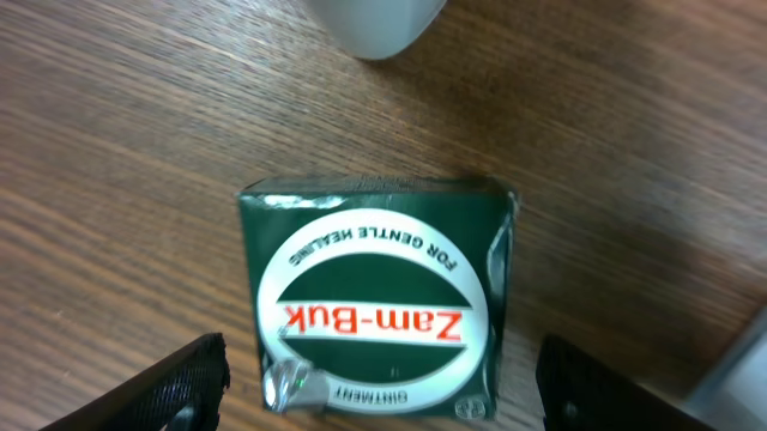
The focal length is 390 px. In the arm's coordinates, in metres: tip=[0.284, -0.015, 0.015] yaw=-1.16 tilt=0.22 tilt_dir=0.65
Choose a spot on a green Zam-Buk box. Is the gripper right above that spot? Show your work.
Green Zam-Buk box: at (379, 252)
Where the gripper would land: (380, 353)
Gap right in the picture ≈ -0.001 m
Gap up in the picture ≈ 0.026 m
Picture right, in the arm's axes = (cos(yaw), sin(yaw)) = (cos(-1.16), sin(-1.16)) = (0.399, -0.917)
Picture up, in the arm's axes = (-sin(yaw), cos(yaw)) = (0.917, 0.399)
Move = gap right × picture right + gap up × picture up = -0.001 × (0.399, -0.917) + 0.026 × (0.917, 0.399) = (0.023, 0.011) m
Target = tip + move = (0.284, -0.015) + (0.023, 0.011) = (0.307, -0.004) m
Length of the move = √(0.023² + 0.011²) = 0.025 m
Lined up (within 0.02 m)? 0.025 ≥ 0.02, so no
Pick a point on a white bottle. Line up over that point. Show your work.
White bottle: at (374, 25)
Where the gripper would land: (380, 353)
Gap right in the picture ≈ -0.003 m
Gap up in the picture ≈ 0.080 m
Picture right, in the arm's axes = (cos(yaw), sin(yaw)) = (cos(-1.16), sin(-1.16)) = (0.399, -0.917)
Picture up, in the arm's axes = (-sin(yaw), cos(yaw)) = (0.917, 0.399)
Move = gap right × picture right + gap up × picture up = -0.003 × (0.399, -0.917) + 0.080 × (0.917, 0.399) = (0.072, 0.035) m
Target = tip + move = (0.284, -0.015) + (0.072, 0.035) = (0.356, 0.020) m
Length of the move = √(0.072² + 0.035²) = 0.080 m
Lined up to begin with (within 0.02 m)? 0.080 ≥ 0.02, so no
